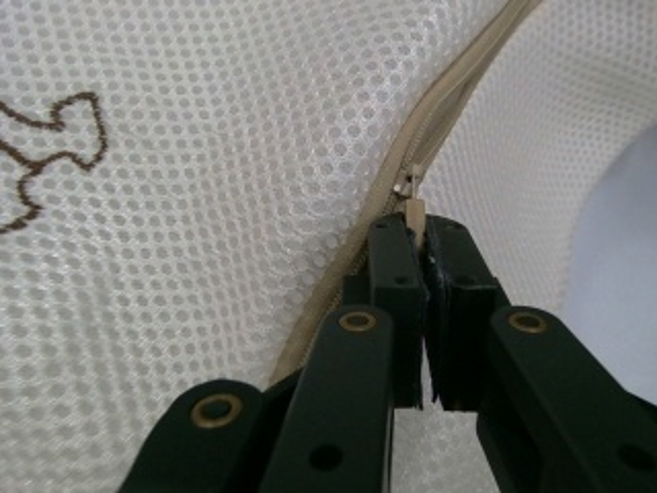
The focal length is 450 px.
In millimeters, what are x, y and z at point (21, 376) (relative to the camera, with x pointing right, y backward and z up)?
(-77, -120, -33)

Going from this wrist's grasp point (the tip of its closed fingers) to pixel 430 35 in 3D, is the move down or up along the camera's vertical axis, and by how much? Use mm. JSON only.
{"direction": "up", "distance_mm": 55}

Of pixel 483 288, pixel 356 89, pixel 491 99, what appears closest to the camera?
pixel 483 288

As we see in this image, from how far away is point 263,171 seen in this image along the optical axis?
127 millimetres

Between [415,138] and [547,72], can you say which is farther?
[547,72]

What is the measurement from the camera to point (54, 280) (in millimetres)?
128

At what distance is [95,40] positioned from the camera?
14.4 centimetres

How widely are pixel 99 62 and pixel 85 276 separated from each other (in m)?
0.067

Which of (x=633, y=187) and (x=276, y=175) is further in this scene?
(x=633, y=187)

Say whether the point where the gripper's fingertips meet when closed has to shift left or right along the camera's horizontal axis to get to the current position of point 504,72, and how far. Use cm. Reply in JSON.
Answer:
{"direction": "right", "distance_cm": 4.3}

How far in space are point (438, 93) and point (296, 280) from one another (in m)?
0.065

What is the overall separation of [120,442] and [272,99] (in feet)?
0.350

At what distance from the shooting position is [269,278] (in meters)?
0.115

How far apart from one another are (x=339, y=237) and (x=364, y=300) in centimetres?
2.8

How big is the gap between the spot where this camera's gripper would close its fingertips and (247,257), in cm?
4.2

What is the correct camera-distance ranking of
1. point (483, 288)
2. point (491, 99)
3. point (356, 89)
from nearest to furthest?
point (483, 288)
point (356, 89)
point (491, 99)

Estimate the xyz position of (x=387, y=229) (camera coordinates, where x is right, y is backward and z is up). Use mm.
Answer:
(14, -101, 4)

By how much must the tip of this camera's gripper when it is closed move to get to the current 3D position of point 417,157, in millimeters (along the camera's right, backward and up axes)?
(5, -13, 27)

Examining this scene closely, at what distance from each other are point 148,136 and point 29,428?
86mm

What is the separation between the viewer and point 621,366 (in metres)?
0.179

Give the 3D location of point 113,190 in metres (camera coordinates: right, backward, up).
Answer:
(-0.063, -0.138, 0.017)

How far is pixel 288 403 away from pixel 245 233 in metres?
0.061

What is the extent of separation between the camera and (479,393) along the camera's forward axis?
81 millimetres

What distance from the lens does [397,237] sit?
0.318ft

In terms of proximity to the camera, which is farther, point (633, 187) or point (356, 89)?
point (633, 187)

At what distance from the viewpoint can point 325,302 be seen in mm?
114

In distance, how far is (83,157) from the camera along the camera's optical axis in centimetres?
13.8
